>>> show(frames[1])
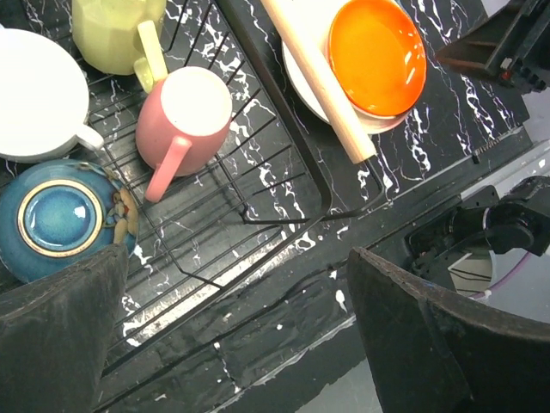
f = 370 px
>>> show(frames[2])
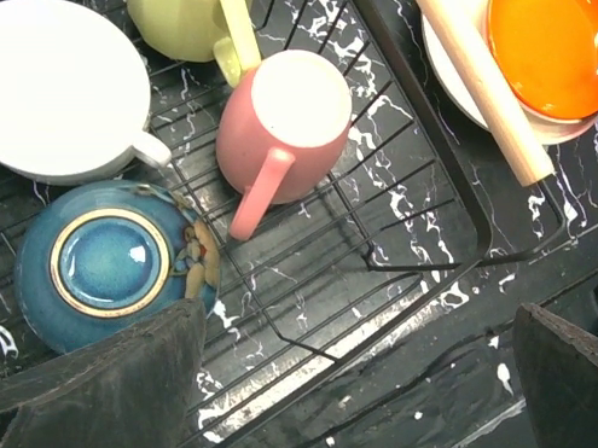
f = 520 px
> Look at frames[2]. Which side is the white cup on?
Left
